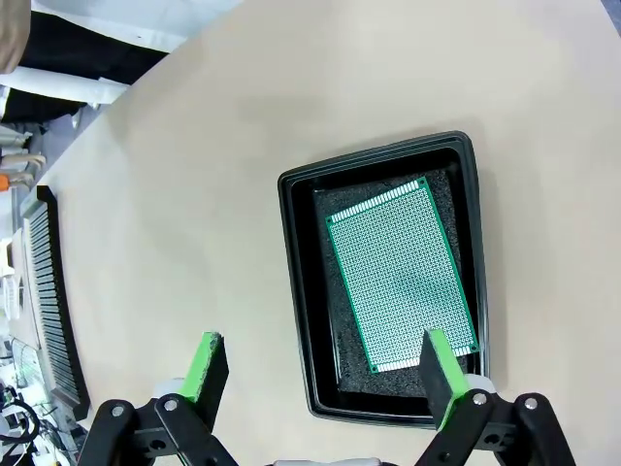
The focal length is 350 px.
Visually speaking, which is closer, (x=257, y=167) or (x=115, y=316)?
(x=257, y=167)

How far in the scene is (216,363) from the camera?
12.0 cm

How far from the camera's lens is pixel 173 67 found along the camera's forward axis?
0.37 metres

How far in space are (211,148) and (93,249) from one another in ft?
1.01

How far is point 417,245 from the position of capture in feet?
0.73

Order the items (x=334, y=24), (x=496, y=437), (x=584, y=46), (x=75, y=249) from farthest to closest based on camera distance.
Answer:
(x=75, y=249) > (x=334, y=24) > (x=584, y=46) > (x=496, y=437)

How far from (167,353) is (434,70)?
416 millimetres

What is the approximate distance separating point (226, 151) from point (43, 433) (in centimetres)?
228.6

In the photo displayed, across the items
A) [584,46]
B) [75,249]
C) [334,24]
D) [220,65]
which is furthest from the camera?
[75,249]

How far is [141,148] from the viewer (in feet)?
1.32

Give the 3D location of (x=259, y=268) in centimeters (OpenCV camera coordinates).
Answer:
(-4.7, 2.5, 31.2)

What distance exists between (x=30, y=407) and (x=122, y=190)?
1786mm

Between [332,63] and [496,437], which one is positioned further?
[332,63]

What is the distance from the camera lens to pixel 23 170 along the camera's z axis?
328.7 cm

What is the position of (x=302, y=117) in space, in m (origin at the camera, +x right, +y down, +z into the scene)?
(-0.008, -0.104, 0.282)

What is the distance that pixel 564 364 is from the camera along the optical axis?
18.6 centimetres

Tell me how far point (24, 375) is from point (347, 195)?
2425 mm

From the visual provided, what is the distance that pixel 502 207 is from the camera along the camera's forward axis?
0.21 metres

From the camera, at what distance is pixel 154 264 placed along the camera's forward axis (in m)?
0.40

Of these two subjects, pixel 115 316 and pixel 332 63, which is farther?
pixel 115 316

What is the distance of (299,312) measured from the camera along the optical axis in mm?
253

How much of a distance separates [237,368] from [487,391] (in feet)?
0.95

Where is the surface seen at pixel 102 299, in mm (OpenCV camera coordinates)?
(-332, 93, 479)
